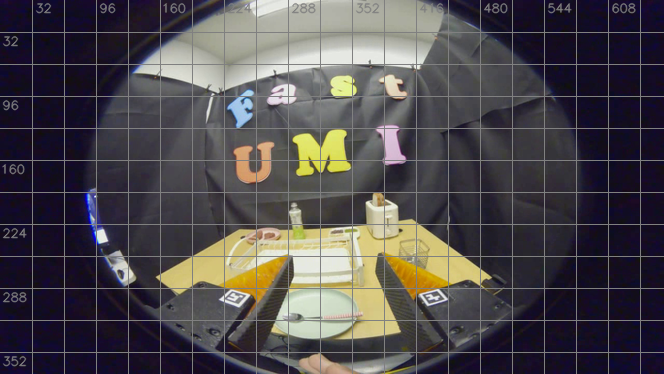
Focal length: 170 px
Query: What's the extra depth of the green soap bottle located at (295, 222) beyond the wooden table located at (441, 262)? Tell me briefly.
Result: 384mm, approximately.
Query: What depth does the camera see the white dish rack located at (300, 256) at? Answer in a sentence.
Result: I'd say 591mm.
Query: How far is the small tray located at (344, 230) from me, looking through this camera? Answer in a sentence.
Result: Its depth is about 856mm.
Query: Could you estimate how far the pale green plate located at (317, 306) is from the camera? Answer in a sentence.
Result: It's about 304mm away.
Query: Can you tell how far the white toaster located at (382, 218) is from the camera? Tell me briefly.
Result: Somewhere near 716mm.
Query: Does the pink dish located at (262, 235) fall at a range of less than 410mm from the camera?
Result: No
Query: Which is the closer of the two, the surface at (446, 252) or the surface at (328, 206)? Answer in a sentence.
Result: The surface at (446, 252) is in front.
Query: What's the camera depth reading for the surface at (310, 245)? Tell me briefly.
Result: Somewhere near 693mm.
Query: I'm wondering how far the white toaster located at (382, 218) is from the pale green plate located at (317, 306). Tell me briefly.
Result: Close to 512mm.
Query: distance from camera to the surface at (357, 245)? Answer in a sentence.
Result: It's roughly 460mm from the lens.
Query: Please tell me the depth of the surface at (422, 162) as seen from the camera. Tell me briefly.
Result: Somewhere near 995mm.
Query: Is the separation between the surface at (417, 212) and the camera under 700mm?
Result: No
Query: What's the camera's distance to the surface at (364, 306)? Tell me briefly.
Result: 292mm or so.
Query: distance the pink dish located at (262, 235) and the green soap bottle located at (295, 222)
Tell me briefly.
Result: Just about 263mm.
